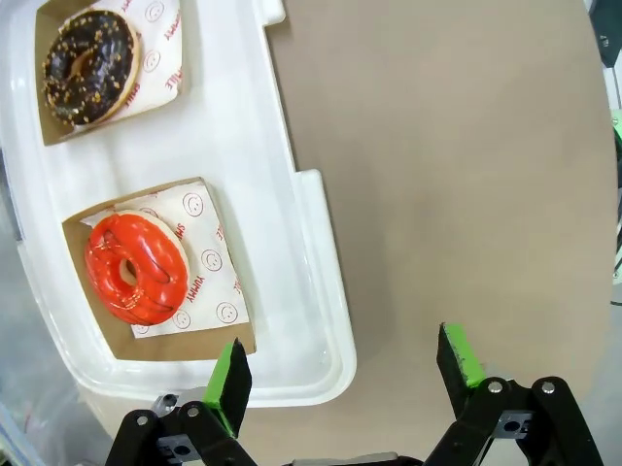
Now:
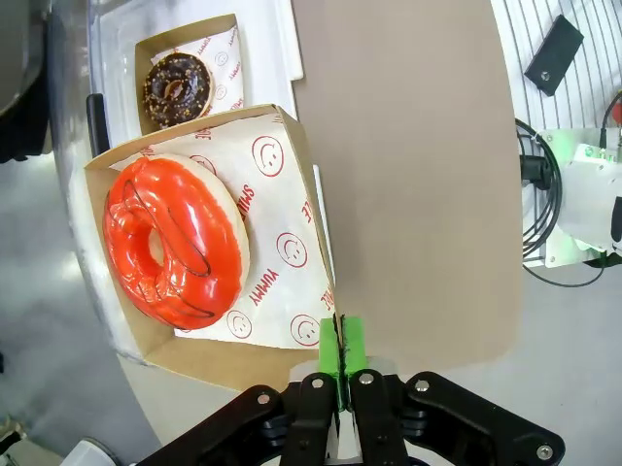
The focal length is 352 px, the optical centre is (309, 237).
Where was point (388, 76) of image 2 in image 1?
[427, 17]
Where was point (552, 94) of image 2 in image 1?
[611, 65]
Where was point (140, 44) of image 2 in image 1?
[42, 8]
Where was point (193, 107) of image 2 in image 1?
[107, 88]
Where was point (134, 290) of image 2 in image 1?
moved
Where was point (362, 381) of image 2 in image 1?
on the gripper
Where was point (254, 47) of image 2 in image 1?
out of view
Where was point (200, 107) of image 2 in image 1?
[118, 87]
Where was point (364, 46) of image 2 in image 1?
out of view
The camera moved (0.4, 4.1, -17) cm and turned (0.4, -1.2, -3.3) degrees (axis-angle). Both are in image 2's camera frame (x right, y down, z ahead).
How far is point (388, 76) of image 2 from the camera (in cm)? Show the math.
Same point in image 1: (427, 17)
Lens distortion: too large to triangulate
Estimated depth ≈ 36.8 cm
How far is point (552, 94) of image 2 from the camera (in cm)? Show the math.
Same point in image 1: (611, 65)
Lens distortion: too large to triangulate
Estimated depth ≈ 44.1 cm
